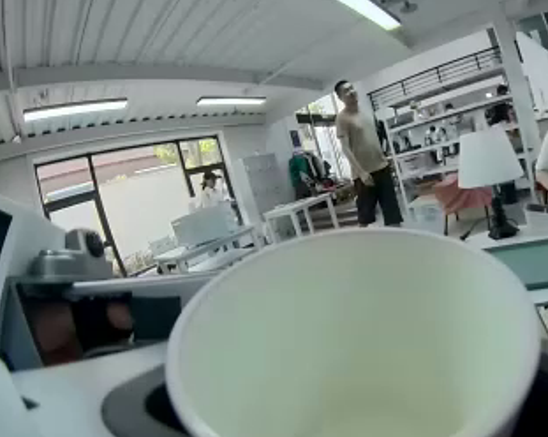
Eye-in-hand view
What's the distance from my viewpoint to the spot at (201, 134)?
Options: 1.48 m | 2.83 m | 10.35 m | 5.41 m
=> 5.41 m
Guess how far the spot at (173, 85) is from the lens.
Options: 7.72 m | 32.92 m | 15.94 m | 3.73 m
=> 3.73 m
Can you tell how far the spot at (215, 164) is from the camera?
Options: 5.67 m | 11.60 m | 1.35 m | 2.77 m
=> 5.67 m
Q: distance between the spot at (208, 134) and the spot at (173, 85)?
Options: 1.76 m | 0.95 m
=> 1.76 m
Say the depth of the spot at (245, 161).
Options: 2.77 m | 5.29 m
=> 5.29 m
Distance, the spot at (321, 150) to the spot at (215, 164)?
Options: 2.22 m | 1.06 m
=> 2.22 m
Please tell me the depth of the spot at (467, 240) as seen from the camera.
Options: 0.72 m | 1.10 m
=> 0.72 m
